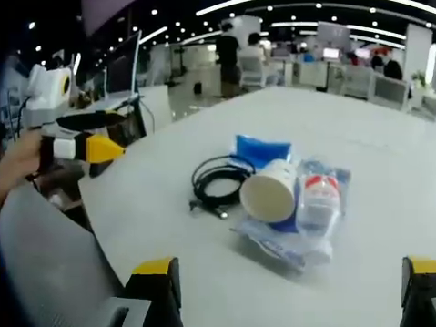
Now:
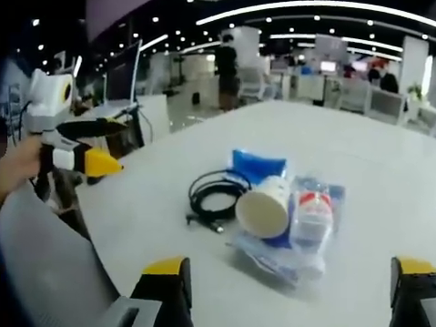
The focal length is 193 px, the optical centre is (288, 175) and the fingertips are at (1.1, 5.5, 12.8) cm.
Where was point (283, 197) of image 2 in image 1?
[289, 180]
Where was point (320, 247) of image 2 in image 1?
[327, 231]
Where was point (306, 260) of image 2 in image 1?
[312, 245]
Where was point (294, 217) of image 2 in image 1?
[300, 200]
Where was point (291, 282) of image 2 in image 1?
[297, 268]
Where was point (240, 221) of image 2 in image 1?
[245, 206]
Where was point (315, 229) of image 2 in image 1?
[322, 213]
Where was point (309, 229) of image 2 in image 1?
[315, 212]
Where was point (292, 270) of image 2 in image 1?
[299, 256]
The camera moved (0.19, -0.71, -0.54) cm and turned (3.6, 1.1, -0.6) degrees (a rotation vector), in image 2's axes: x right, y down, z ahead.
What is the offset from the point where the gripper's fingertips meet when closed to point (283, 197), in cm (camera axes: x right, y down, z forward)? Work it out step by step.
In image 1: (289, 180)
Lens distortion: small
With the camera's turn undone = (289, 180) rotated by (-3.6, -1.1, 0.6) degrees = (285, 192)
Shift in y = 192 - 197 = -5 px, too small to triangulate
Estimated depth ≈ 25.2 cm
Right of the camera = (x - centre x) · depth / focal length = (283 - 288) · 25.2 / 193 = -0.7 cm
Down from the camera = (y - centre y) · depth / focal length = (197 - 175) · 25.2 / 193 = 2.9 cm
Offset = (right, down, depth) - fingertips = (-0.7, 2.9, 25.2) - (1.1, 5.5, 12.8) = (-1.8, -2.6, 12.4) cm
Would the fingertips close on that exact spot? no
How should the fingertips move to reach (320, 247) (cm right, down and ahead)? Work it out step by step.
In image 1: (327, 231)
Lens distortion: small
With the camera's turn undone = (327, 231) rotated by (-3.6, -1.1, 0.6) degrees = (323, 245)
Shift in x = 323 - 320 = 3 px, too small to triangulate
Estimated depth ≈ 21.5 cm
Right of the camera ≈ 3.8 cm
Down from the camera ≈ 8.4 cm
Offset = (right, down, depth) - fingertips = (3.8, 8.4, 21.5) - (1.1, 5.5, 12.8) = (2.7, 2.9, 8.7) cm
Would the fingertips close on that exact spot? no
